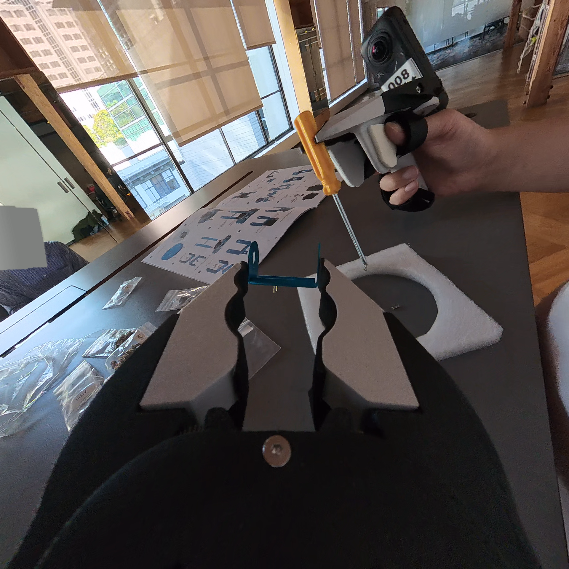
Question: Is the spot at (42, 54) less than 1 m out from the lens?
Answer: nope

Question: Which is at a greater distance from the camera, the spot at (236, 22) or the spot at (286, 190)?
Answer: the spot at (236, 22)

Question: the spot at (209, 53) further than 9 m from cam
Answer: nope

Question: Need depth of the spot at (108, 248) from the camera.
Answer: 2.57 m

